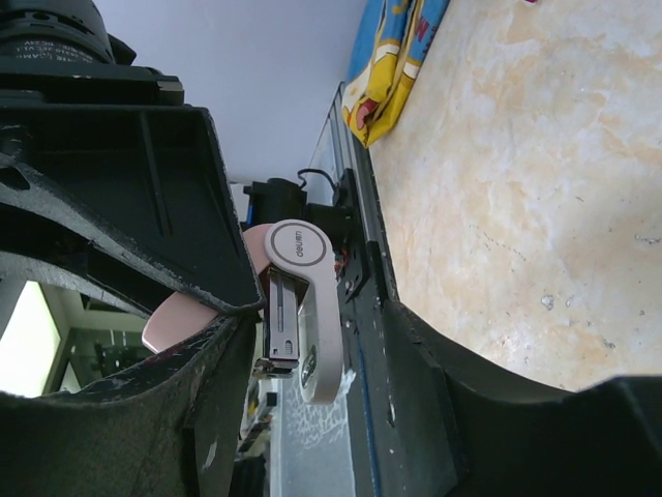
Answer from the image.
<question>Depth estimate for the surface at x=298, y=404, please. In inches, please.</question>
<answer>27.8in</answer>
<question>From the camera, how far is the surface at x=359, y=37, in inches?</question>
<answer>22.9in</answer>
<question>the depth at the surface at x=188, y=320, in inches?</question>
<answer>4.8in</answer>
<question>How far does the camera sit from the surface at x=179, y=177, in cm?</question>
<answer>14.9cm</answer>
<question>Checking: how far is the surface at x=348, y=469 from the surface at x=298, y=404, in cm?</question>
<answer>25.0cm</answer>
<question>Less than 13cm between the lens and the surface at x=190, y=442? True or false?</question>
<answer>True</answer>
